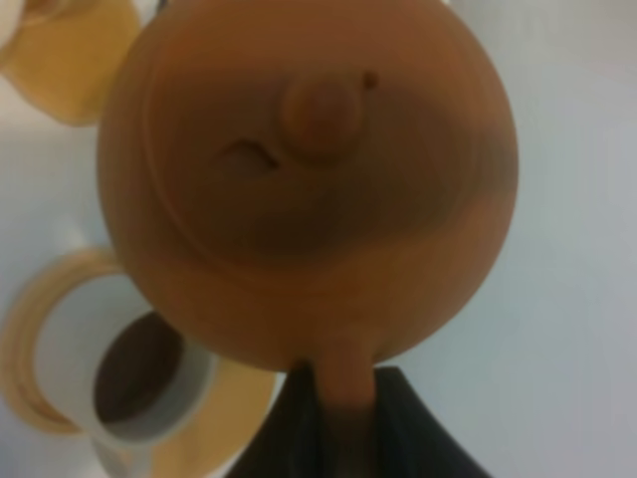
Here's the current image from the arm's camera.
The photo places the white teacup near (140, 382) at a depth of 9 inches.
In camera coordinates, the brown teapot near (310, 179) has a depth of 5 inches.
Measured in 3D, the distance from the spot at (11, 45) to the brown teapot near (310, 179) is 5 inches.
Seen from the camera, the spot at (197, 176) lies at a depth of 5 inches.
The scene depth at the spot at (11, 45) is 7 inches.
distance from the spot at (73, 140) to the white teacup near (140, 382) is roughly 4 inches
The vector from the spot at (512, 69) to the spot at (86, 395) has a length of 12 inches.
